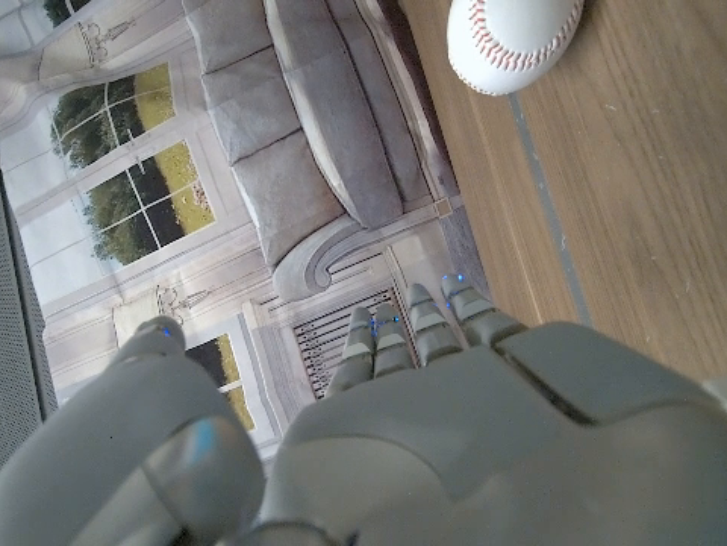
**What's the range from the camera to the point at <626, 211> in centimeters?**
The range from the camera to the point at <626, 211> is 21.6cm.

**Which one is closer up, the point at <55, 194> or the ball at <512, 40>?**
Out of the point at <55, 194> and the ball at <512, 40>, closest to the camera is the ball at <512, 40>.

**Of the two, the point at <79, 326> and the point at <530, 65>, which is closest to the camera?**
In the depth comparison of the point at <79, 326> and the point at <530, 65>, the closer one is the point at <530, 65>.

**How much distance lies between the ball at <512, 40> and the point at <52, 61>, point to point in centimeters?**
Straight-line distance, the ball at <512, 40> to the point at <52, 61>: 92.4cm.

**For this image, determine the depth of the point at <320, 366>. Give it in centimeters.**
The distance from the camera to the point at <320, 366> is 55.1cm.

